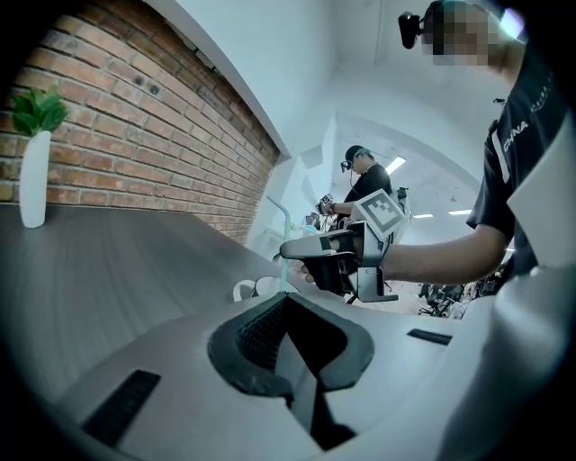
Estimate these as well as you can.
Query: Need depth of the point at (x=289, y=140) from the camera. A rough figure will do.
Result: 103 cm
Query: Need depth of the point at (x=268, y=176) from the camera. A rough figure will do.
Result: 123 cm
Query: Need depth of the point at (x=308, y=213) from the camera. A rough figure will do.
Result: 406 cm
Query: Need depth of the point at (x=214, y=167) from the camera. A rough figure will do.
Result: 67 cm
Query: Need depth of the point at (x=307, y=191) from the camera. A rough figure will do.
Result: 261 cm
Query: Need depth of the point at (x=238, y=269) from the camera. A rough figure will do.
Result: 37 cm
